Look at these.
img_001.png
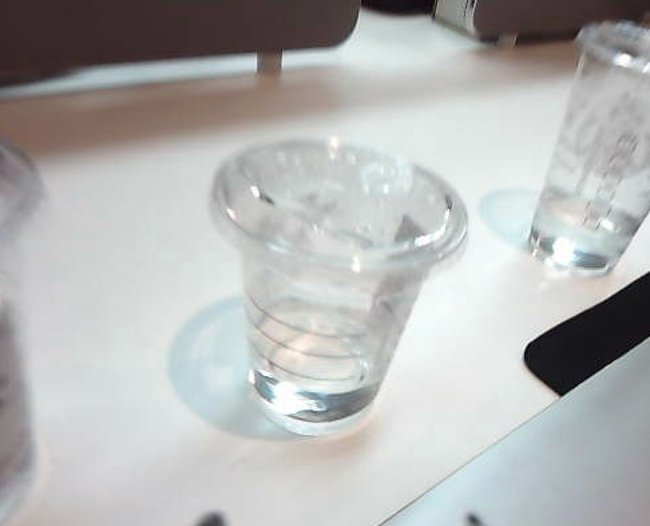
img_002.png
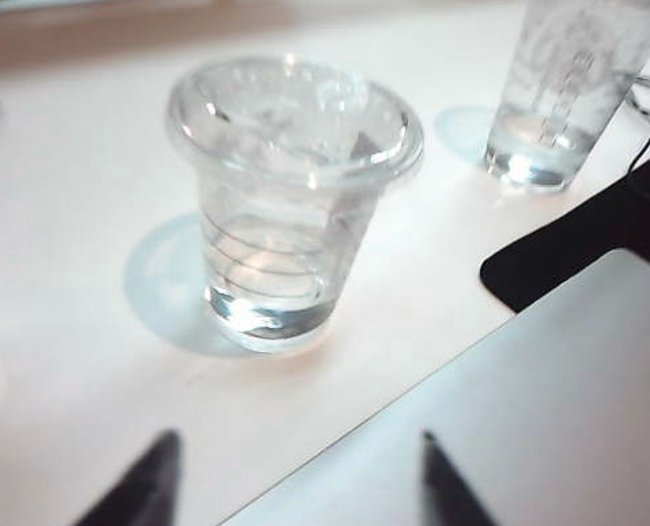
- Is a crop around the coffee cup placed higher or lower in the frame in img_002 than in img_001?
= higher
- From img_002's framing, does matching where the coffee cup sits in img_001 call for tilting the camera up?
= yes
